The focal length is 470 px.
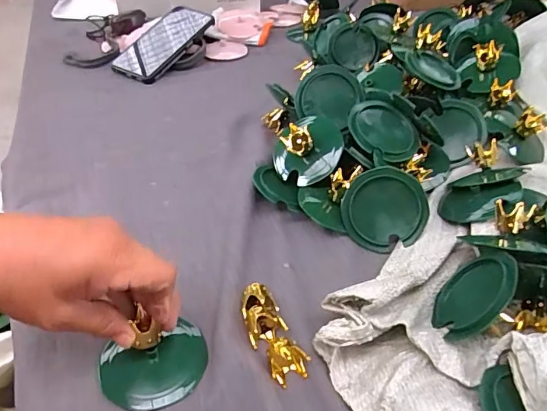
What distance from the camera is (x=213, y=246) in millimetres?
415

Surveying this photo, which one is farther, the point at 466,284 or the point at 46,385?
the point at 466,284

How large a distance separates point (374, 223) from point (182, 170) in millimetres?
211

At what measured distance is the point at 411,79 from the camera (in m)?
0.596

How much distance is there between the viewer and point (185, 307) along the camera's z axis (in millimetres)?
363

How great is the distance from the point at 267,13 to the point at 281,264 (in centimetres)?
58.2

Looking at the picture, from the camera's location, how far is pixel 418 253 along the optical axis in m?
0.403

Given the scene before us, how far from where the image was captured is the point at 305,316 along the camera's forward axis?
14.70 inches

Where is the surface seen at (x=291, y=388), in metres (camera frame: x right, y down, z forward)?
(0.013, 0.126, 0.321)

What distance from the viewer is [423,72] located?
0.579 metres

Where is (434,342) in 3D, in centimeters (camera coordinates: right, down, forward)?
(11.5, 9.7, 33.1)

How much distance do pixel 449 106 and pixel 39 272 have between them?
0.443 m

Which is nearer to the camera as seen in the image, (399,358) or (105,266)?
(105,266)

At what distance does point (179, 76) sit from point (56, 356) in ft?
1.457

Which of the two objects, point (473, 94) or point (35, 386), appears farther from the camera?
point (473, 94)

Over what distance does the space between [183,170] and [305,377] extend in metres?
0.263

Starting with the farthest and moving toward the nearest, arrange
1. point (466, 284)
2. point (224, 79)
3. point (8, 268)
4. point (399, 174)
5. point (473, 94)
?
point (224, 79)
point (473, 94)
point (399, 174)
point (466, 284)
point (8, 268)

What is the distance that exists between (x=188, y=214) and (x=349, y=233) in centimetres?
15.4

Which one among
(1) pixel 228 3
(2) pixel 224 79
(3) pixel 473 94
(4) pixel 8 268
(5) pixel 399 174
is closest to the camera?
(4) pixel 8 268

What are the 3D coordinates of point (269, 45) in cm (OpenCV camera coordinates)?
(-0.6, -25.8, 75.5)

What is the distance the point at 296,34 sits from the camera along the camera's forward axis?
2.602 ft

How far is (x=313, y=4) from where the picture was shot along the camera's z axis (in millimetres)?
827

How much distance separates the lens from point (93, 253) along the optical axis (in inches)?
10.58
